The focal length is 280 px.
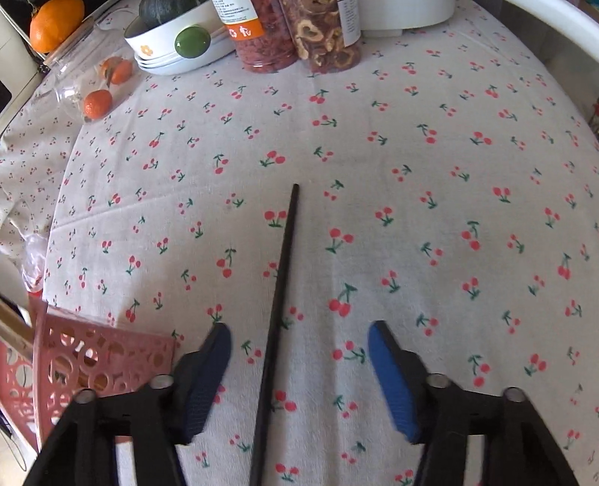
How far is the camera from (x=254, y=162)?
0.616 feet

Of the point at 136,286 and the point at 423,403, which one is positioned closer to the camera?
the point at 423,403

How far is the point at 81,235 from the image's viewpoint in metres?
0.210

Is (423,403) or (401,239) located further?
(401,239)

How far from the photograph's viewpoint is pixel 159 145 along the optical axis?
0.217 meters

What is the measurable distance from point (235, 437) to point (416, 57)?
324 mm

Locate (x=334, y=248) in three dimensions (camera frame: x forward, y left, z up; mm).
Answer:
(159, -19, 2)

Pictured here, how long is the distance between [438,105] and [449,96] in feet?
0.056

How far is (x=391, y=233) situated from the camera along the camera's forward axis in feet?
0.507

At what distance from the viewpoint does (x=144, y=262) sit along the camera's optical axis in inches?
7.23

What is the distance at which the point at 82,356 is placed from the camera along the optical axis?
91mm

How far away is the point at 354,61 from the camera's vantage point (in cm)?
19.7

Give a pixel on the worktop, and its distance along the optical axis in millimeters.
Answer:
(412, 187), 160 millimeters

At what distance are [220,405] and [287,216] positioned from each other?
12.3cm

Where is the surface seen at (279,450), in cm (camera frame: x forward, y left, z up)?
(12.8, 1.2, -11.1)

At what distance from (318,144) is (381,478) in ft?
0.700

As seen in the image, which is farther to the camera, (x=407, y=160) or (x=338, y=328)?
(x=407, y=160)

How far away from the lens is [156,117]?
0.233 metres
